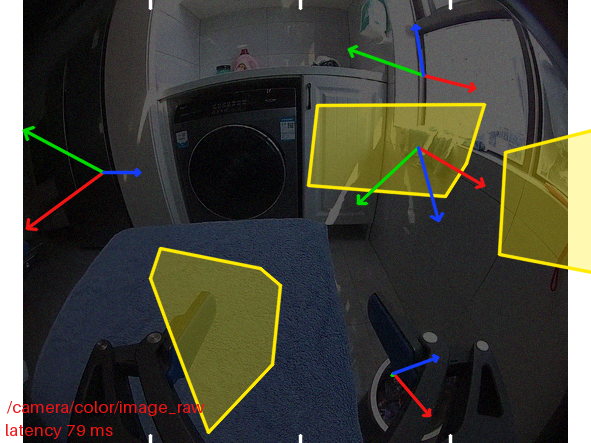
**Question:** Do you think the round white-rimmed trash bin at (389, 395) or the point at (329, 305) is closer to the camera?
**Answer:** the point at (329, 305)

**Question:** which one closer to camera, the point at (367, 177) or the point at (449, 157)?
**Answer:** the point at (449, 157)

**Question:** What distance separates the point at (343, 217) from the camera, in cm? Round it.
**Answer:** 115 cm

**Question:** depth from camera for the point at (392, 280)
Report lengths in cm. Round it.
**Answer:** 93 cm

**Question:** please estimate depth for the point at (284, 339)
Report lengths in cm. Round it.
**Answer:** 25 cm

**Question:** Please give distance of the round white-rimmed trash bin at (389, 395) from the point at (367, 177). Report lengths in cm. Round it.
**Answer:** 97 cm

